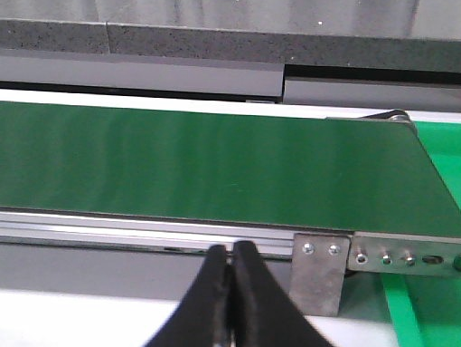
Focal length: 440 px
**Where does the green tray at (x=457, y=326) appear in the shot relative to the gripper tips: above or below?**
below

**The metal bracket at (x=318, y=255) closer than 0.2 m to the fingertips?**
yes

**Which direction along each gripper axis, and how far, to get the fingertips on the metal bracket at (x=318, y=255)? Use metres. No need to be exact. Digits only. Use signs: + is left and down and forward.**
(-0.05, +0.08, +0.14)

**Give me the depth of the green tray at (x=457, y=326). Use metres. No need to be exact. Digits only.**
0.29

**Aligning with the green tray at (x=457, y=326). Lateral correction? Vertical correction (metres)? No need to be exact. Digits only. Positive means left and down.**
(-0.15, +0.14)

